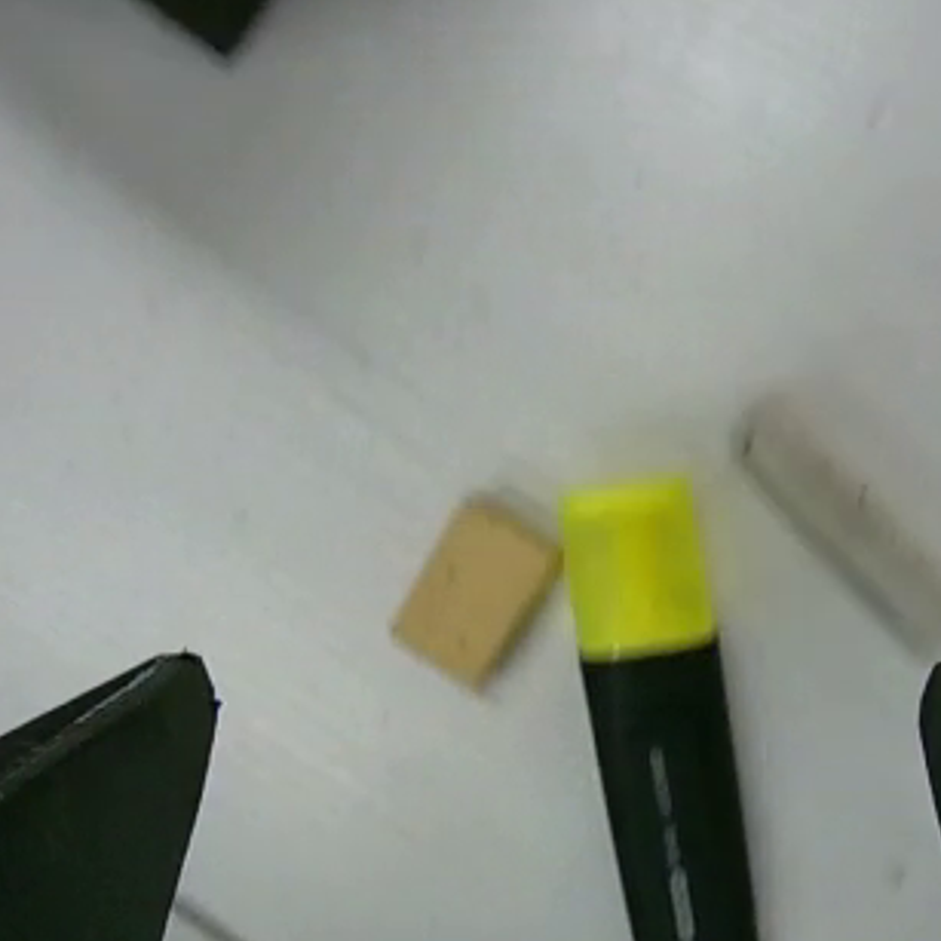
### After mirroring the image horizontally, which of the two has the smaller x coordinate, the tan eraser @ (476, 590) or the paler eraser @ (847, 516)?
the paler eraser

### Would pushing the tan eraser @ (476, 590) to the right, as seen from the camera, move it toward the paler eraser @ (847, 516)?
yes

